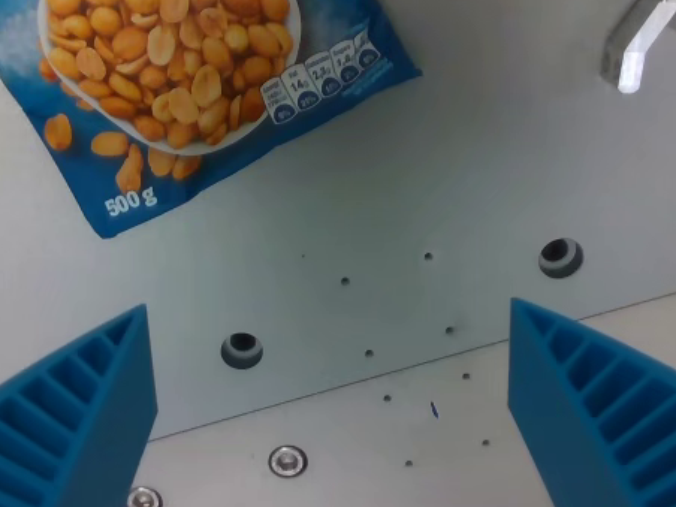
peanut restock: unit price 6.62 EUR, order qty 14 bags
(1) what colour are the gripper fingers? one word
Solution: blue
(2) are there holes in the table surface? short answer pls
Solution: yes, several holes
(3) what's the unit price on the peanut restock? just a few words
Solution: 6.62 EUR
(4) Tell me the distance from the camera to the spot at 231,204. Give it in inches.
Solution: The depth is 14.5 in.
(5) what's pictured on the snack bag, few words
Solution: a bowl of peanuts
